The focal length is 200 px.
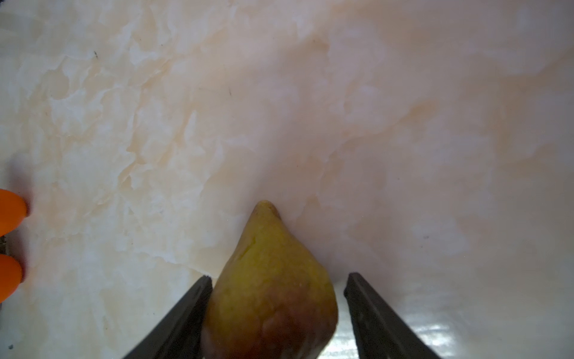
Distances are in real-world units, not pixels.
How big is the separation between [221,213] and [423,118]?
0.112 metres

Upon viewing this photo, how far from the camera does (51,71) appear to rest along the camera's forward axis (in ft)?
0.538

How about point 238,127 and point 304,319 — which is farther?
point 238,127

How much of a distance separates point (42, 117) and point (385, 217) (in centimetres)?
26.8

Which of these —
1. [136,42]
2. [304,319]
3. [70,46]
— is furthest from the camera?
[70,46]

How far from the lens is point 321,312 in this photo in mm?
69

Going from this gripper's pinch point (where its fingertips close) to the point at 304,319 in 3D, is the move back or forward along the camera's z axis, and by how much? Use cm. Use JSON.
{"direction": "back", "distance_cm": 3.0}

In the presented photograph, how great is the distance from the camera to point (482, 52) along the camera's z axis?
8.2 centimetres

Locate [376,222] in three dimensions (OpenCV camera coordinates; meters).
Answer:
(0.045, 0.022, 0.094)

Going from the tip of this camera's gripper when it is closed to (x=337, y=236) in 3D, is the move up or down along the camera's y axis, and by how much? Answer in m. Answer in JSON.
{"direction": "up", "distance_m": 0.021}

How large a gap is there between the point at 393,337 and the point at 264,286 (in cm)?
4.1

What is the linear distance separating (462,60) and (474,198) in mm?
54

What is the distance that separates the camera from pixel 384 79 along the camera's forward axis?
0.093m

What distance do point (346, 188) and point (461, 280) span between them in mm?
58

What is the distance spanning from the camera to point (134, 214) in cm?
14.0

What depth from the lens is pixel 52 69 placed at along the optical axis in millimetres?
163

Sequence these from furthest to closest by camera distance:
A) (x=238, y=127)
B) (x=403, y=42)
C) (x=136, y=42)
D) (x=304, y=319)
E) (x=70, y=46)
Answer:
(x=70, y=46) → (x=136, y=42) → (x=238, y=127) → (x=403, y=42) → (x=304, y=319)

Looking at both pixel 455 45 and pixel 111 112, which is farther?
pixel 111 112

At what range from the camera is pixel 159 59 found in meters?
0.131

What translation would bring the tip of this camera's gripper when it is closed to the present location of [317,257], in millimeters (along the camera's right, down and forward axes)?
(19, -10, 8)

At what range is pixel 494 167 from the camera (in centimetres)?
8.1

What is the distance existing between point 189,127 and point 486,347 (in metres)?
0.174

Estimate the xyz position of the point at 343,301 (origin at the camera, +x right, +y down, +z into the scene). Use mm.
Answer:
(32, 59, 99)

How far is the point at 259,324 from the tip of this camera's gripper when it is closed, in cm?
3.7

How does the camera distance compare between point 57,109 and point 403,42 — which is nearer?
point 403,42

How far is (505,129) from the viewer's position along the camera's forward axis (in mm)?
80

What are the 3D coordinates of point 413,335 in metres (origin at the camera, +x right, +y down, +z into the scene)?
(0.040, 0.046, 0.060)
